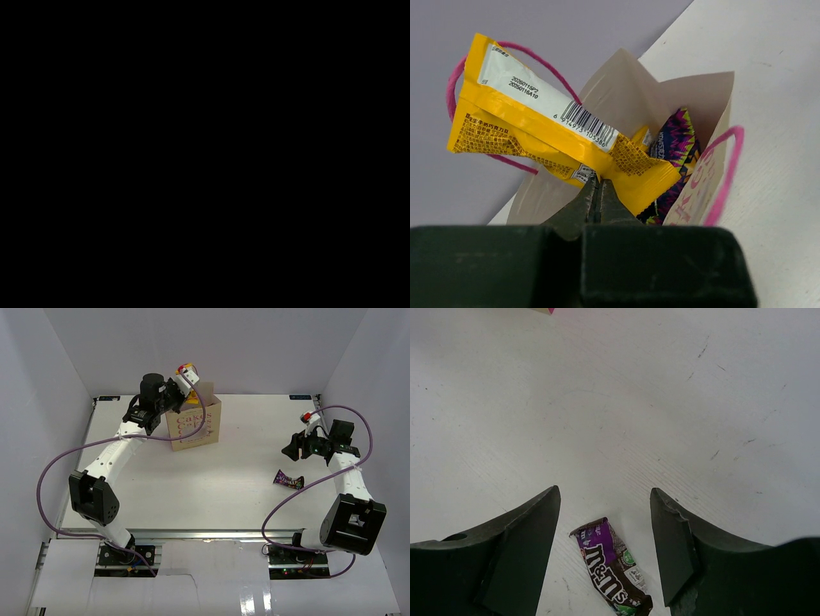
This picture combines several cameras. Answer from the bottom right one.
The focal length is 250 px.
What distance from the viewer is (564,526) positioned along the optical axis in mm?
302

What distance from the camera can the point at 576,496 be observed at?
12.03 inches

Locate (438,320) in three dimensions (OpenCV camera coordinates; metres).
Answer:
(-0.267, -0.220, 0.376)

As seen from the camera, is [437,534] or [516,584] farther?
[437,534]

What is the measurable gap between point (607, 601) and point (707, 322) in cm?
35.6

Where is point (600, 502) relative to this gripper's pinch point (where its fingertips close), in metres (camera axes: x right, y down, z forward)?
(-0.012, 0.027, 0.152)

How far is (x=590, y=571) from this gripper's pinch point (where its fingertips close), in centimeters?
14.7

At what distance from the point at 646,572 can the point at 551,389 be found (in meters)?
0.26

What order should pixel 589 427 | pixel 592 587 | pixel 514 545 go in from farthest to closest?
pixel 589 427
pixel 592 587
pixel 514 545

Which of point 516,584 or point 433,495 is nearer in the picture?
point 516,584

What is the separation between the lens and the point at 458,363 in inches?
14.15

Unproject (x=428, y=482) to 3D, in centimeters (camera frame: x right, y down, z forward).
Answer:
(-25.2, 2.2, 33.4)

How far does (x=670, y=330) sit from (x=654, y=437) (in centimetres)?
14.7

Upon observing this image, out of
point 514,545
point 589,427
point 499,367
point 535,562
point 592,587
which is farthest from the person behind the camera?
point 499,367

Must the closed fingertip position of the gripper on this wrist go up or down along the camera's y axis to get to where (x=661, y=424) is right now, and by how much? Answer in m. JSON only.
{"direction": "up", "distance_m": 0.067}

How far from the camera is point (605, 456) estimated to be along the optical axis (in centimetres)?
31.0

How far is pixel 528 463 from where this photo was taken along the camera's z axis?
0.32m

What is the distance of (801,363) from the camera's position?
29.8 centimetres

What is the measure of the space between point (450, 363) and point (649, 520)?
1.172ft

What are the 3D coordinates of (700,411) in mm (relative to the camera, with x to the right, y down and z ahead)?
(104, -66, 304)

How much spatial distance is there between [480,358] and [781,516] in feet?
1.44

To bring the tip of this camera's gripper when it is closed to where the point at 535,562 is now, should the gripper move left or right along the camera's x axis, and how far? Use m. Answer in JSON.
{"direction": "left", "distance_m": 0.027}

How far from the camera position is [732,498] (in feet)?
0.93

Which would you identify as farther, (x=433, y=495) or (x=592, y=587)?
(x=433, y=495)

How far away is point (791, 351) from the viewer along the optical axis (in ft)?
0.99

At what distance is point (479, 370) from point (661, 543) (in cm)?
36.3

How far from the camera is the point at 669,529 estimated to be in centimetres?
10.1
